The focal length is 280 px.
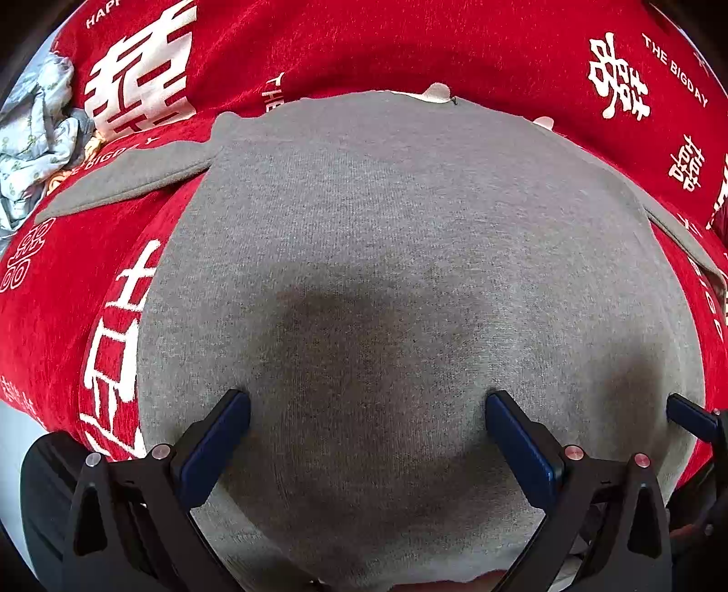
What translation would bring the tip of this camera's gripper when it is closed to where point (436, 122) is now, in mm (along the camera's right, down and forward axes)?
(70, -220, 95)

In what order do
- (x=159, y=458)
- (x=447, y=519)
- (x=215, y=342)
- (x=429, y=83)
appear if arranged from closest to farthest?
(x=159, y=458), (x=447, y=519), (x=215, y=342), (x=429, y=83)

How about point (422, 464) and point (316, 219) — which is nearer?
point (422, 464)

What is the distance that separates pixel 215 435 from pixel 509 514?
119 mm

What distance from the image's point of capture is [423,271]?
12.3 cm

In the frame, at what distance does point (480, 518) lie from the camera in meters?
0.084

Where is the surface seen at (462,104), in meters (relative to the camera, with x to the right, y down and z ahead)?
(0.138, -0.294, 0.304)

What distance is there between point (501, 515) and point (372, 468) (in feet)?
0.199

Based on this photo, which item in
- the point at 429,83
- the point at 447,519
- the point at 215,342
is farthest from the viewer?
the point at 429,83

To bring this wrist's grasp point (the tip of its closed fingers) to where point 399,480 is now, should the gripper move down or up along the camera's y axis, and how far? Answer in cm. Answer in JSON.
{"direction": "down", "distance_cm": 2.8}

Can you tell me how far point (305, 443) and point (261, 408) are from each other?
0.022 metres

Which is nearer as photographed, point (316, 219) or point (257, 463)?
point (257, 463)

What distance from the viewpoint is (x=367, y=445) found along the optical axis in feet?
0.312

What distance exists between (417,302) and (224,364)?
8.5 centimetres

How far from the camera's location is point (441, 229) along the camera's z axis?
134 mm

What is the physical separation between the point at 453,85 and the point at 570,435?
0.449 metres

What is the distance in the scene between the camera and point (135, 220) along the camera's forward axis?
7.29 inches

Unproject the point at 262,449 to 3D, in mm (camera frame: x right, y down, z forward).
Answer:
(-40, 53, 94)

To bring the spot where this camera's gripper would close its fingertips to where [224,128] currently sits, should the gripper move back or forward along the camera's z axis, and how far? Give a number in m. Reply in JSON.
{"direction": "forward", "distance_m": 0.115}

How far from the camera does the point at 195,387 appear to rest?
0.099m

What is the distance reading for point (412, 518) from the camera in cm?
8.5

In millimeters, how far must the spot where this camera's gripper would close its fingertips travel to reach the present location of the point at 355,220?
80

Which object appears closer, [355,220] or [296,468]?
[296,468]

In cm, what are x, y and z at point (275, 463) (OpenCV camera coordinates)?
(-3.4, 5.8, 9.2)

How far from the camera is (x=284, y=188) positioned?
14.6 cm

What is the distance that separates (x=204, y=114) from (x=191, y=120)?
26 mm

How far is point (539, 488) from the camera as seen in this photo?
0.200 ft
